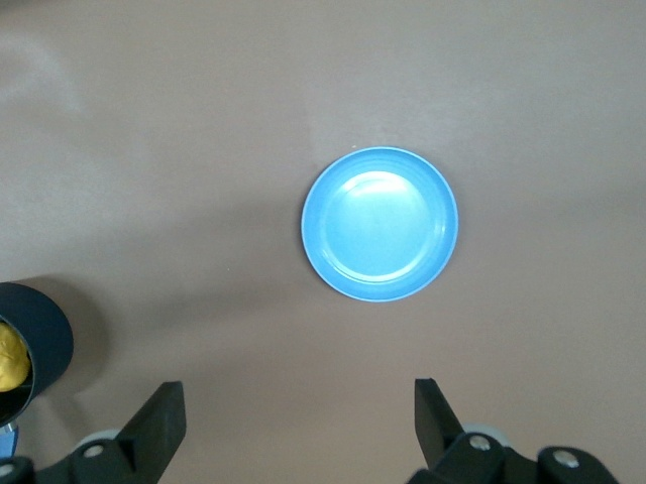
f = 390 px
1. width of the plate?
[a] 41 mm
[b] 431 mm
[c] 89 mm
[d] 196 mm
d
